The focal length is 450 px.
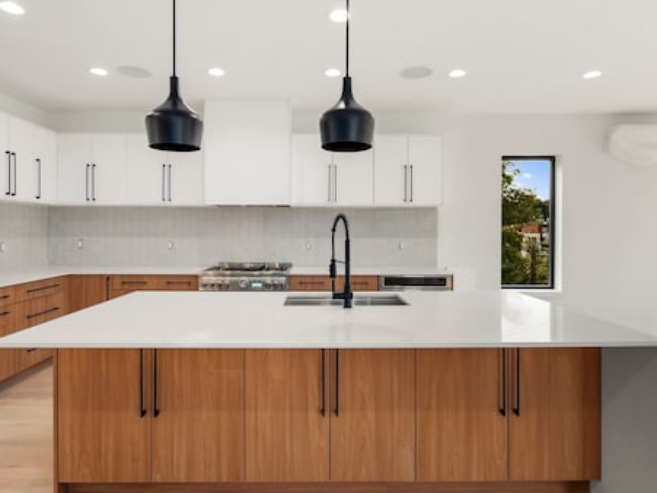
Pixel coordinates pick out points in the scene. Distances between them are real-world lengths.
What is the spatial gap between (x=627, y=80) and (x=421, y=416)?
10.7 ft

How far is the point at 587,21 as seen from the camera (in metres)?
2.65

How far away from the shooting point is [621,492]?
2.01 metres

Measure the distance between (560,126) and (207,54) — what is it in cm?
360

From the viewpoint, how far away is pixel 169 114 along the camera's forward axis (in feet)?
6.58

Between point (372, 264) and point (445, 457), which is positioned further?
point (372, 264)

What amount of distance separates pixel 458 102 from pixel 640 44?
1.57 m

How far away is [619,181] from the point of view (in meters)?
4.71

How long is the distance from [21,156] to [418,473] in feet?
13.1

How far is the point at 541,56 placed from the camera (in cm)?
317

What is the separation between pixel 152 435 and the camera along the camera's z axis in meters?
2.08

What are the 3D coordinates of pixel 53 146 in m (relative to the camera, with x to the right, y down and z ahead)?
(-2.69, -0.98, 4.35)

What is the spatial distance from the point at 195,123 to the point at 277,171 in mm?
2250

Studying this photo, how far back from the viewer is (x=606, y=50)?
306 centimetres

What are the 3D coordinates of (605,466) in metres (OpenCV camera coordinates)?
(1.26, 1.00, 2.11)

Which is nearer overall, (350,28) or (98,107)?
(350,28)

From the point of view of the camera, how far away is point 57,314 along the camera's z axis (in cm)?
406

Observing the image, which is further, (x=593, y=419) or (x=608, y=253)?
(x=608, y=253)

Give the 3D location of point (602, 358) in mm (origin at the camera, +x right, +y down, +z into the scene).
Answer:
(1263, 513, 2131)

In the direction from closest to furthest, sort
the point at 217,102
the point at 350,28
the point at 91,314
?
1. the point at 91,314
2. the point at 350,28
3. the point at 217,102

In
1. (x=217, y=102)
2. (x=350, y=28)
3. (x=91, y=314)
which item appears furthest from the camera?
(x=217, y=102)

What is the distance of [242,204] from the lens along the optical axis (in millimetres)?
4352

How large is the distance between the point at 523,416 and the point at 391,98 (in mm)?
2995
